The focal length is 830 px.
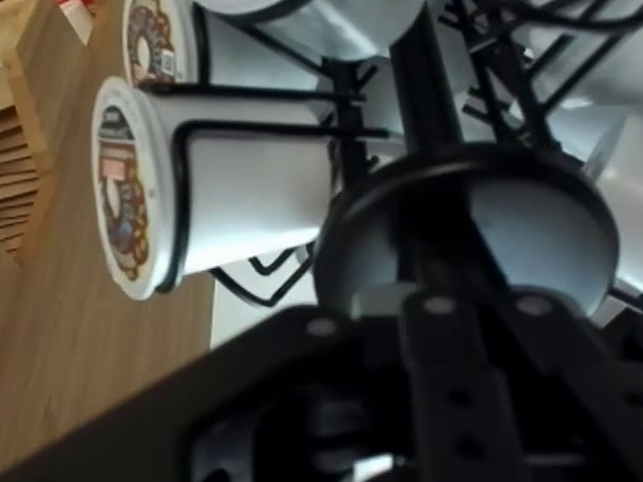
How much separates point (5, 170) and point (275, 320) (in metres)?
0.267

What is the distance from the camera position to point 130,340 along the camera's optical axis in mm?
336

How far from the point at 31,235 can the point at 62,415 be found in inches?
2.49

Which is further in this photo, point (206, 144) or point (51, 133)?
point (51, 133)

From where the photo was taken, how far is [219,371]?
0.110m

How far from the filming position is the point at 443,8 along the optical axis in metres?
0.213

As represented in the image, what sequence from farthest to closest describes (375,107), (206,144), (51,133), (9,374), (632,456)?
(51,133), (9,374), (375,107), (206,144), (632,456)

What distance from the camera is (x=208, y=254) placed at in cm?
20.3

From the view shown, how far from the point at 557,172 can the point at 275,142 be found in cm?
6.9

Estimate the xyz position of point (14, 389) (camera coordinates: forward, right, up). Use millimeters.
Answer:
(255, -95, -45)

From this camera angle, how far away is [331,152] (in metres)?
0.210

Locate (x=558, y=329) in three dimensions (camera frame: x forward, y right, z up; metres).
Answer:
(0.124, 0.034, -0.013)

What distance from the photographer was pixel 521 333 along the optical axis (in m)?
0.123

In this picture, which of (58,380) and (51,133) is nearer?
(58,380)

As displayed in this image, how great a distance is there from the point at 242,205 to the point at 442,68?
0.193 feet

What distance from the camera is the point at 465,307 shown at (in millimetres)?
129

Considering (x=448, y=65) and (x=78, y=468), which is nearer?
(x=78, y=468)

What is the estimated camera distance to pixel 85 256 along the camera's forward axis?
1.039 ft

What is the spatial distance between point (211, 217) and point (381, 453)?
0.087 metres

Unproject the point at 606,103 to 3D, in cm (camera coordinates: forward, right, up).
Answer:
(22.1, 7.5, 3.6)

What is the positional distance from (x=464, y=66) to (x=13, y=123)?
20.2 cm

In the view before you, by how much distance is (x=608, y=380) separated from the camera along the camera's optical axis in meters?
0.104

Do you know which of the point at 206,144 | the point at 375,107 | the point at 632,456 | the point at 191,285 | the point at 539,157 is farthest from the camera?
the point at 191,285
